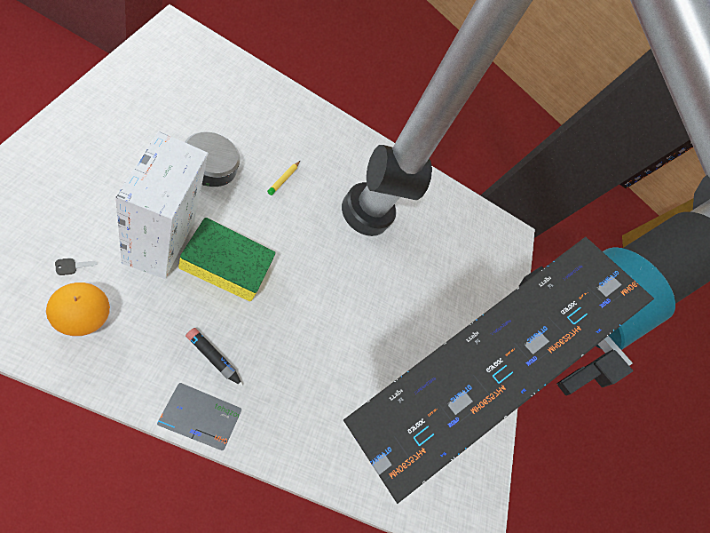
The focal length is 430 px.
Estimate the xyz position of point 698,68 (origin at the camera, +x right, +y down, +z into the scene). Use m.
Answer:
(0.308, -0.177, 0.386)

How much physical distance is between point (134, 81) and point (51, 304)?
40.9 centimetres

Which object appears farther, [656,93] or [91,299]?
[656,93]

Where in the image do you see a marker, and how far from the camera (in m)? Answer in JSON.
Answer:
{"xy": [213, 355], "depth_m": 0.553}

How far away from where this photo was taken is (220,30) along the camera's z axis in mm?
1839

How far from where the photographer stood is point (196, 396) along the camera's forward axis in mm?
539

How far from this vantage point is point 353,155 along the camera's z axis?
83.1 cm

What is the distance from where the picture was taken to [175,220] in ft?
1.557

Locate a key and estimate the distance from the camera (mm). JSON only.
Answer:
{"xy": [70, 266], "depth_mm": 540}

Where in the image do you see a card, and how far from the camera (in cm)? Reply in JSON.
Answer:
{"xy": [200, 417], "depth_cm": 53.1}

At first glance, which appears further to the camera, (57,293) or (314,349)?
(314,349)

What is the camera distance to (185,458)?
1129mm

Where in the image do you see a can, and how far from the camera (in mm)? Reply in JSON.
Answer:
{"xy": [217, 157], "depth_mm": 660}

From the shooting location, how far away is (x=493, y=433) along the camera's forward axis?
69.5 cm

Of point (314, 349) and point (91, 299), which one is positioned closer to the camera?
point (91, 299)

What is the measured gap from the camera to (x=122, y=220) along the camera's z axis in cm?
47.6

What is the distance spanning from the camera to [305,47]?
2020 mm

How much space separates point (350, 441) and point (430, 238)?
1.320 ft

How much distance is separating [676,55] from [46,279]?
716 millimetres

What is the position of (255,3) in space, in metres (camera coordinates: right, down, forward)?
(-0.465, -1.221, 2.003)

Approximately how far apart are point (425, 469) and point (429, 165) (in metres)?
0.509
